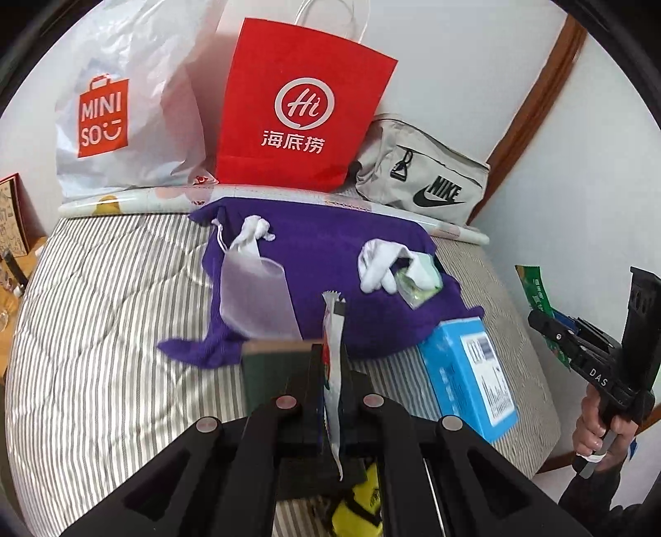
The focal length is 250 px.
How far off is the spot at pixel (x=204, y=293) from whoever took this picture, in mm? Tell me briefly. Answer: 255 millimeters or so.
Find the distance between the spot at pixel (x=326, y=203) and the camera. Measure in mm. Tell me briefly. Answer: Around 362 millimeters.
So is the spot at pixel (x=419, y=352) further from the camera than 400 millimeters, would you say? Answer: No.
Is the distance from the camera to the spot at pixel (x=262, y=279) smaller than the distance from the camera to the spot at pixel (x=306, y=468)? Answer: No.
